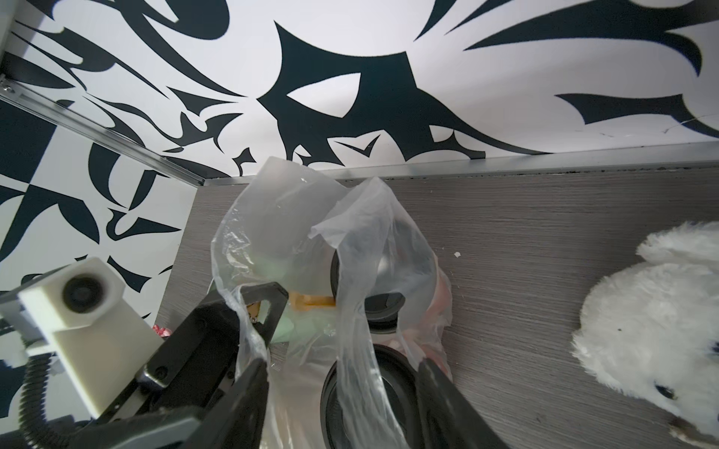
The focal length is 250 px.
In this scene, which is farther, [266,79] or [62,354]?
[266,79]

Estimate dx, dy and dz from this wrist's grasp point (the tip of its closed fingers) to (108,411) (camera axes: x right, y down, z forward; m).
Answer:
(-0.126, 0.041, 0.037)

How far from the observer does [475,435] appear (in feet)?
0.204

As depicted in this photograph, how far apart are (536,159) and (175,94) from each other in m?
0.543

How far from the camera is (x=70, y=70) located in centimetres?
40.2

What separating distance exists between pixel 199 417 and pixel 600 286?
302 mm

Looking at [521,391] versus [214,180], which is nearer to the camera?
[521,391]

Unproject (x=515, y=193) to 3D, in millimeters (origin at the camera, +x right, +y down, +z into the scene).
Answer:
(224, -40, 331)

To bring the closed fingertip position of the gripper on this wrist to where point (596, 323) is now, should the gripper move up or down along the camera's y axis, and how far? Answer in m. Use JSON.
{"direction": "down", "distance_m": 0.025}

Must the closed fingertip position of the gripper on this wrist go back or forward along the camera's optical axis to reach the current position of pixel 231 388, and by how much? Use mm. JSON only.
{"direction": "back", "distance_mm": 17}

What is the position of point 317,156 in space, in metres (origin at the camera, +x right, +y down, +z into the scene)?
(-0.055, -0.125, 0.484)

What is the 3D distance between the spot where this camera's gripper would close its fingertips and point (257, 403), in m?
0.033

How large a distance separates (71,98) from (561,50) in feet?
2.520

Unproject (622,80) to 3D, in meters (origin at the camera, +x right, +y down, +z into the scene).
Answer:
(0.246, -0.121, 0.223)

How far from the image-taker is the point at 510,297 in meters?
0.301

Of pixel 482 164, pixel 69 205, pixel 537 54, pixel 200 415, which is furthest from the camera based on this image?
pixel 69 205

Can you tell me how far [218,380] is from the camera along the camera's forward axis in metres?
0.166

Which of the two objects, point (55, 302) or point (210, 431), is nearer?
point (210, 431)

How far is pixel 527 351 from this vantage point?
27.8cm

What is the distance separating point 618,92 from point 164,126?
683 millimetres

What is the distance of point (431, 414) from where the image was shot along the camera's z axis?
82 millimetres

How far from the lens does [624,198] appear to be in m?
0.275

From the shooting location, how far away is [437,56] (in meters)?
0.244

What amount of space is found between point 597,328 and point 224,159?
2.185 ft

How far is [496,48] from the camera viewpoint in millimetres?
224

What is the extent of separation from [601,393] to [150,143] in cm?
86.8

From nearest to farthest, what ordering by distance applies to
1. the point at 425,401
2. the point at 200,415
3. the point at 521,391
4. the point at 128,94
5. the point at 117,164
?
the point at 425,401 < the point at 200,415 < the point at 521,391 < the point at 128,94 < the point at 117,164
